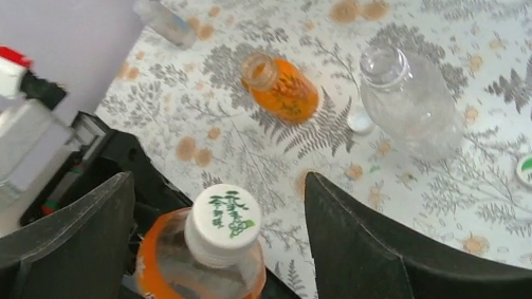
If I widen the canvas only on the side opposite where the slim orange bottle near column 279, row 88 lies relative to the gripper, do I extend the right or left edge?
left

Suppose a leash fixed at the camera lets a toy go as far as the white cap near column 223, row 225 at most. Could the toy get to the slim orange bottle near column 279, row 88?
no

After mirroring the image top-to-bottom, which would appear higher, the white cap near column 223, row 225 or the slim orange bottle near column 279, row 88?
the white cap

